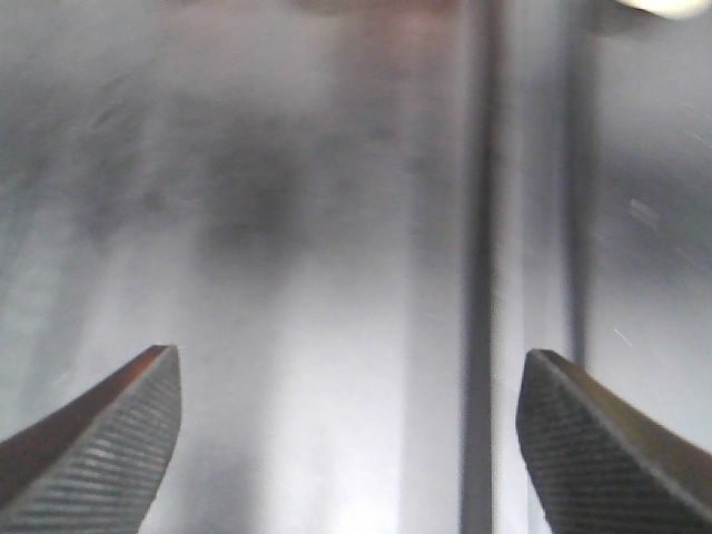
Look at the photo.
> Is the spot at (666,213) nearer the camera than the spot at (264,382) is? (yes/no)
no
> Is the spot at (45,88) nearer the camera than the spot at (129,486) is? (yes/no)
no
> Checking: how far is the spot at (154,209) from the spot at (621,238) in millimeters? Digits only.
396
> What distance is the spot at (555,169) from the camera at in millimeters? Digits only.
452
> Please compute the straight-line distance between the spot at (45,88) and the spot at (264,382). Measure in millimeters. Digits only.
304
